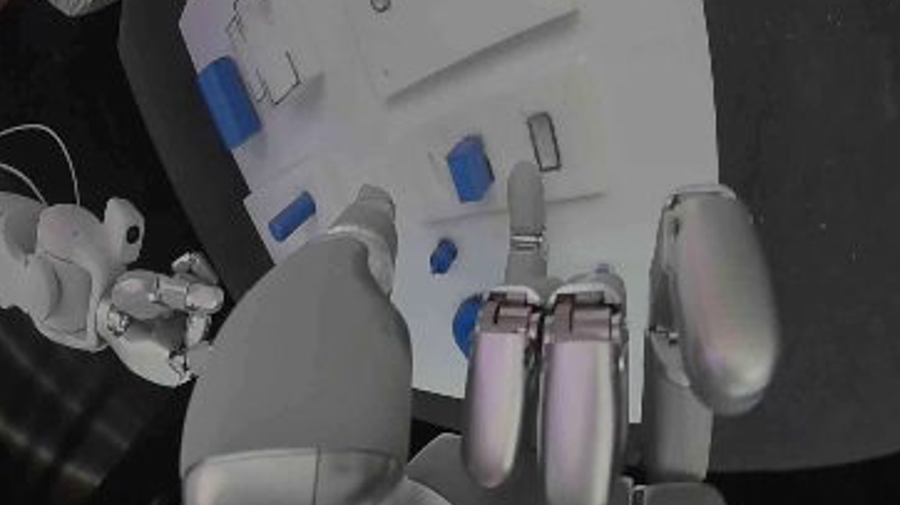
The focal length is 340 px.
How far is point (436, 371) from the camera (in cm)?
30.9
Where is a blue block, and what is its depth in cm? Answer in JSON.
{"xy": [229, 105], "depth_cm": 22.9}
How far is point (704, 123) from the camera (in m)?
0.12
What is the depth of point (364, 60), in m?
0.18
